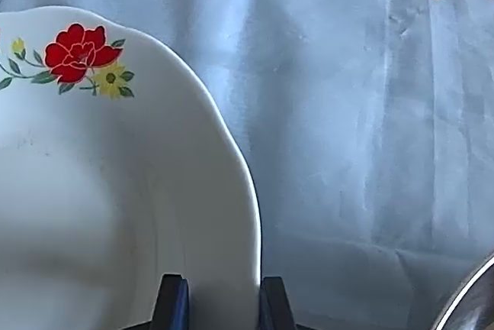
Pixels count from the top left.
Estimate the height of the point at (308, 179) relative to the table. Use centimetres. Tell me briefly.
It's 0.0 cm up.
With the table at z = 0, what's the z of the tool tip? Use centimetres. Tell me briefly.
I'd estimate 5.0 cm.
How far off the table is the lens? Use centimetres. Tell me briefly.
It's 18.2 cm up.
